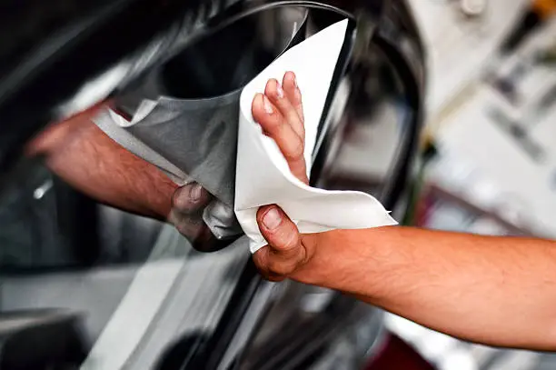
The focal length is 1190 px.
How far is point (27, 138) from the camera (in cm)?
92.3
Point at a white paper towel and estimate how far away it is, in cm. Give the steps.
Location: (273, 165)
Opposite edges: (298, 45), (302, 232)
Apparent span = √((302 - 298)² + (232 - 45)²) = 187 px
Actual span ≈ 17.0 cm
Depth = focal length × actual span / apparent span = 1190 × 17.0 / 187 = 108.2 cm
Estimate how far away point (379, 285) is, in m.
1.375
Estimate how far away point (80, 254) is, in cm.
106.0
